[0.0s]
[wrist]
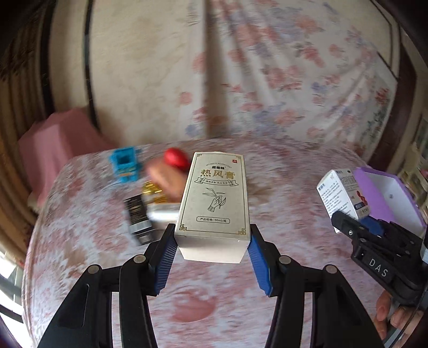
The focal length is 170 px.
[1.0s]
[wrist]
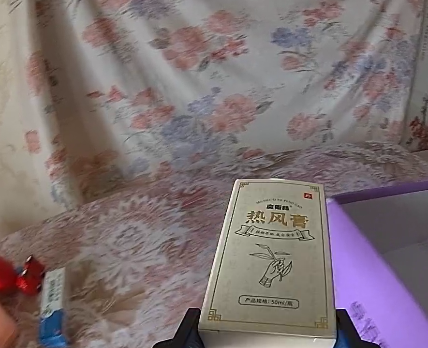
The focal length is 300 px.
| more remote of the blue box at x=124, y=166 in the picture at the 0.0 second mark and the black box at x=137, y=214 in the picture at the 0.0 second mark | the blue box |
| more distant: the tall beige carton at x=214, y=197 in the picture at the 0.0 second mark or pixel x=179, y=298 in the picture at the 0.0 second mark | pixel x=179, y=298 in the picture at the 0.0 second mark |
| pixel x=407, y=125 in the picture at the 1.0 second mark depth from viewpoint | 110 cm |
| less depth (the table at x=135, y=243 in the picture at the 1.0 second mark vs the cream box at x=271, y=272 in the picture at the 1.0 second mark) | the cream box |
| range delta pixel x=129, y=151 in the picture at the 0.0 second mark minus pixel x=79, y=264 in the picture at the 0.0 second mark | 14 cm |
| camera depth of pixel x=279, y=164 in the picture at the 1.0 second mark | 59 cm |
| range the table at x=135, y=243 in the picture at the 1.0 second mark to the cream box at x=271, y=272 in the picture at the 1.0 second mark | 34 cm |
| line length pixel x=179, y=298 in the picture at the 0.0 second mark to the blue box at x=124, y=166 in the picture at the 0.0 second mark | 29 cm |
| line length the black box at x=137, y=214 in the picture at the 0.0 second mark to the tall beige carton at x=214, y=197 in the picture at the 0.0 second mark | 19 cm |
